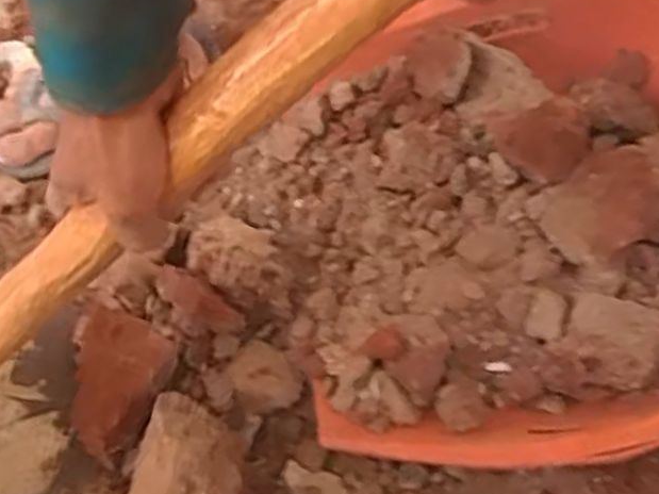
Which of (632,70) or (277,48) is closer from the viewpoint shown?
(277,48)

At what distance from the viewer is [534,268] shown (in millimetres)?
718

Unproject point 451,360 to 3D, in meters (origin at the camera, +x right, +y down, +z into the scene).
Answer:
(0.106, 0.099, 0.733)

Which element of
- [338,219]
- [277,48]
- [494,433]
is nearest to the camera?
[277,48]

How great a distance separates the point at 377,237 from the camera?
2.513ft

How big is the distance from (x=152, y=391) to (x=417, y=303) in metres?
0.239

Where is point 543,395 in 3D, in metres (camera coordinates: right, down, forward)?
(0.181, 0.127, 0.718)

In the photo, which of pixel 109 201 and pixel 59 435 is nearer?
pixel 109 201

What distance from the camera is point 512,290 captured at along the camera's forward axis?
739 mm

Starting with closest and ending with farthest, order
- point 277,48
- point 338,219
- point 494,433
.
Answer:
point 277,48, point 494,433, point 338,219

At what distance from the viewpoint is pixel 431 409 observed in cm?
72.7

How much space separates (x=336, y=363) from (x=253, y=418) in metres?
0.096

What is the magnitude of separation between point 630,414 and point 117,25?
20.42 inches

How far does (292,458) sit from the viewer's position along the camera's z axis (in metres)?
0.734

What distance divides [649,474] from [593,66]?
15.28 inches

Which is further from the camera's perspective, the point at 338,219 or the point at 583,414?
the point at 338,219

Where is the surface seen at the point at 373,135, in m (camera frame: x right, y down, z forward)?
(0.040, -0.101, 0.794)

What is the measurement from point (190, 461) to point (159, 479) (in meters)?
0.028

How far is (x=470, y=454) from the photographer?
69.0cm

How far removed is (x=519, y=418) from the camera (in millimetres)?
710

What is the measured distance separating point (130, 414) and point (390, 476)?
228mm

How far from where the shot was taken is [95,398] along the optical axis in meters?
0.682

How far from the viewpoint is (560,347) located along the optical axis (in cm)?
69.3
